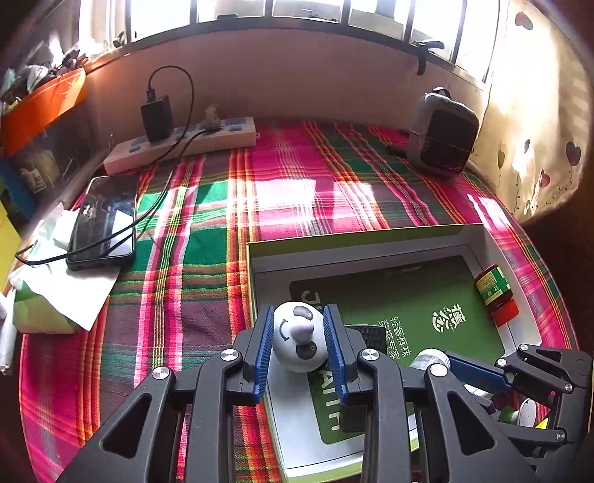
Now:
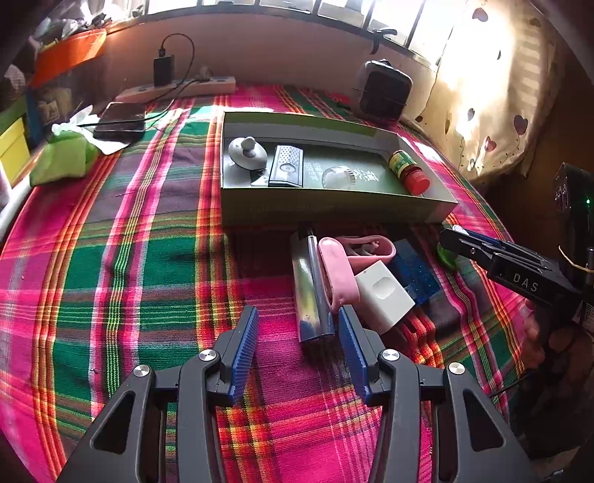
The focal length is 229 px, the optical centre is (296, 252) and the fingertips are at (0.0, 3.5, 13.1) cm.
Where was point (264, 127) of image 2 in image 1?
[314, 254]
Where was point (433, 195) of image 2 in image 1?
[518, 328]
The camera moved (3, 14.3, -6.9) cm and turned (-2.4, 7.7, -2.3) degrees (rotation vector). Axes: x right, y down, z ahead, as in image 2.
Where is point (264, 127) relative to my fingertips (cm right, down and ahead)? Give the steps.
Same point in image 1: (314, 254)
Lens distortion: too large to triangulate
Depth ≈ 24.1 cm
Right of the camera ≈ -3.8 cm
Down from the camera ≈ -14.8 cm
From the fingertips = (right, down, depth) - fingertips = (-3.8, -14.8, 24.1) - (0.0, 3.5, 13.1) = (-3.8, -18.3, 11.0) cm
Would closing now pinch that exact spot? no
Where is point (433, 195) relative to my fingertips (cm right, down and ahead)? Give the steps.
Same point in image 1: (518, 328)
Lens distortion: too large to triangulate
Depth ≈ 24.0 cm
Right of the camera ≈ 16.8 cm
Down from the camera ≈ -7.0 cm
From the fingertips = (right, down, depth) - fingertips = (16.8, -7.0, 24.0) - (0.0, 3.5, 13.1) = (16.8, -10.5, 10.9) cm
Would closing now pinch that exact spot? no
